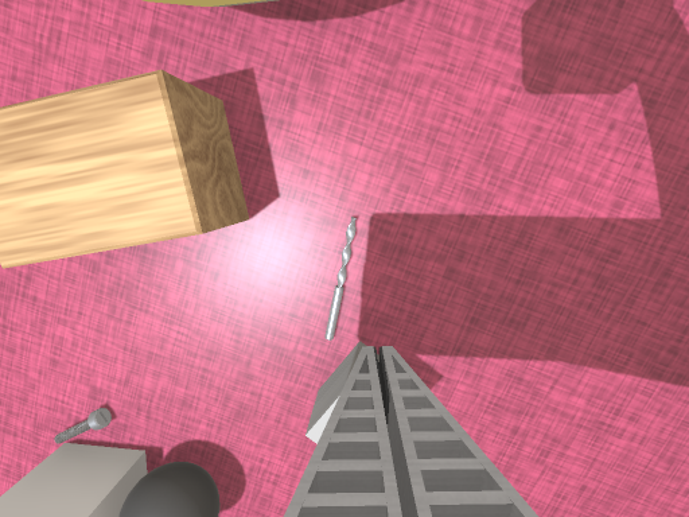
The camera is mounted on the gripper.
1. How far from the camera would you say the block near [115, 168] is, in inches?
Around 4.5 inches
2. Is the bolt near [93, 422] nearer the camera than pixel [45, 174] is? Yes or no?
No
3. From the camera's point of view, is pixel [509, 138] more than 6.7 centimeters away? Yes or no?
Yes
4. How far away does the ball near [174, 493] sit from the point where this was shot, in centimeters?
Around 16.1 centimeters
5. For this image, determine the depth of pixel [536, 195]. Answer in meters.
Around 0.150 meters
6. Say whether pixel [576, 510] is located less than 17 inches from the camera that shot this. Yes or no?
Yes
